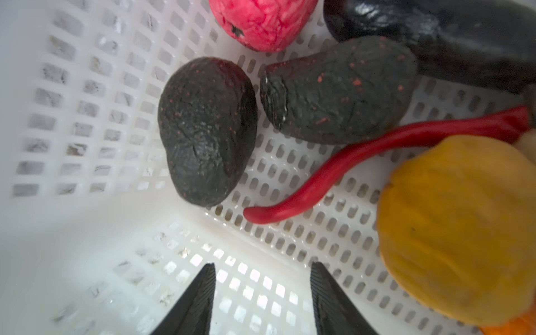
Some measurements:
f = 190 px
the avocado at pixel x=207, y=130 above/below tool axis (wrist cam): 59 millimeters up.
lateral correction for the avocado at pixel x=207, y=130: Left.
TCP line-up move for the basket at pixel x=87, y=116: 92 millimeters to the left; 64 millimeters up.
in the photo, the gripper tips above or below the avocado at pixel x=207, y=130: Below.
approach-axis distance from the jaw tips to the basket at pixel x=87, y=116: 39 millimeters.
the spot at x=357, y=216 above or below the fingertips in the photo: Above.
